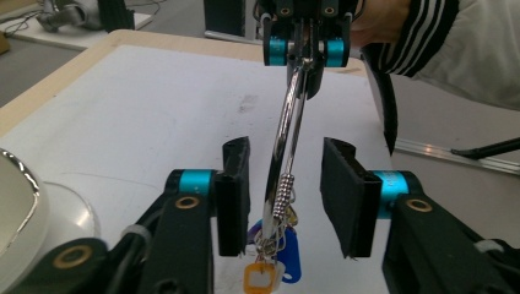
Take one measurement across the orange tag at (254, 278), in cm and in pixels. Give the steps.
Real size ≈ 1.9 cm
Endpoints: (244, 278), (275, 278)
Size in the image = 275 − 244 = 31 px
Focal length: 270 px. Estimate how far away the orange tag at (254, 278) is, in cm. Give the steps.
Depth = focal length × real size ÷ size in the image = 270 × 1.9 ÷ 31 = 16.5 cm
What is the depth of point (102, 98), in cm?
41.9
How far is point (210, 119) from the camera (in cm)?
40.1
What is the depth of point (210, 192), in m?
0.08
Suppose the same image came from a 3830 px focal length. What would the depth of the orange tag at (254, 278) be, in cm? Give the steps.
Depth = focal length × real size ÷ size in the image = 3830 × 1.9 ÷ 31 = 234.7 cm
